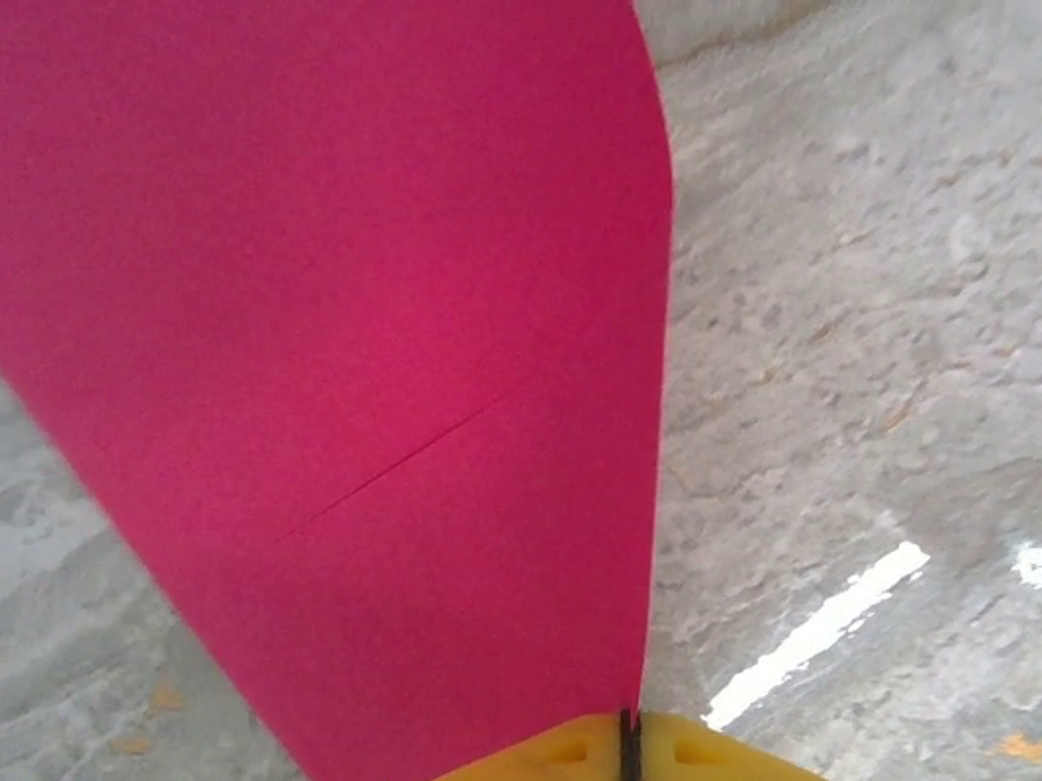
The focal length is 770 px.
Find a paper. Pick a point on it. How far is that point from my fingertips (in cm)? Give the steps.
Where the fingertips would meet: at (629, 759), depth ≈ 9.3 cm
Paper: at (328, 259), depth ≈ 9.7 cm
Forward = object depth - fingertip depth = 9.7 - 9.3 = 0.4 cm
Right of the fingertips ≈ -3.8 cm
Down from the fingertips ≈ -6.2 cm
Straight-line distance = sqrt(forward^2 + right^2 + down^2) = sqrt(0.4^2 + (-3.8)^2 + (-6.2)^2) = 7.3 cm
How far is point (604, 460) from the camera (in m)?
0.105
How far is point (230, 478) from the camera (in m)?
0.098
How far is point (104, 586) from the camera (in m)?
0.100
